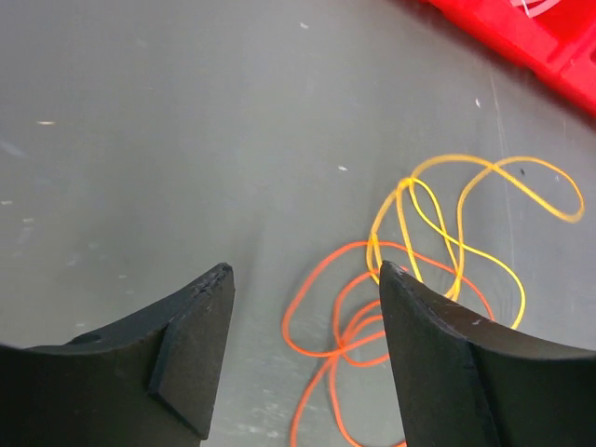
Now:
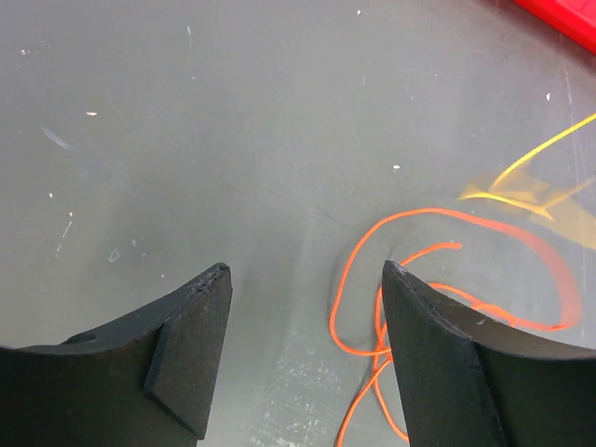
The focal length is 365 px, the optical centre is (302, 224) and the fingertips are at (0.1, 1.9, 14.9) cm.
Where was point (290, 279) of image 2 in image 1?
[247, 283]
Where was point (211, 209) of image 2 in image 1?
[173, 213]
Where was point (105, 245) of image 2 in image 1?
[69, 249]
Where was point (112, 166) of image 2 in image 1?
[69, 173]
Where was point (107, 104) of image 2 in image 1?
[59, 113]
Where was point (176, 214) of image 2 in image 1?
[138, 219]
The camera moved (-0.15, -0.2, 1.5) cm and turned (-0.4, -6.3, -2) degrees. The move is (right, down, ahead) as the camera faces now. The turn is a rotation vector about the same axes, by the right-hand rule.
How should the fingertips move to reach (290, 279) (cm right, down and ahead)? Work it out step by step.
Match in image 1: (247, 283)
Lens distortion: small
With the camera's turn undone = (247, 283) rotated by (0.4, 6.3, 2) degrees = (286, 279)
Disparity in x = 286 - 290 = -4 px, too small to triangulate
Depth ≈ 19.6 cm
Right of the camera = (x - centre x) × depth / focal length = (290 - 302) × 19.6 / 365 = -0.6 cm
Down from the camera = (y - centre y) × depth / focal length = (279 - 224) × 19.6 / 365 = 3.0 cm
Offset = (right, down, depth) - fingertips = (-0.6, 3.0, 19.6) - (0.1, 1.9, 14.9) = (-0.7, 1.1, 4.7) cm
Is that point where the fingertips would close? no
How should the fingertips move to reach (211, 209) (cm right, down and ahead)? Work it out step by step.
Match in image 1: (173, 213)
Lens distortion: small
With the camera's turn undone = (173, 213) rotated by (0.4, 6.3, 2) degrees = (217, 207)
Disparity in x = 217 - 211 = 6 px, too small to triangulate
Depth ≈ 18.9 cm
Right of the camera = (x - centre x) × depth / focal length = (211 - 302) × 18.9 / 365 = -4.7 cm
Down from the camera = (y - centre y) × depth / focal length = (209 - 224) × 18.9 / 365 = -0.8 cm
Offset = (right, down, depth) - fingertips = (-4.7, -0.8, 18.9) - (0.1, 1.9, 14.9) = (-4.8, -2.7, 4.0) cm
Is that point where the fingertips would close? no
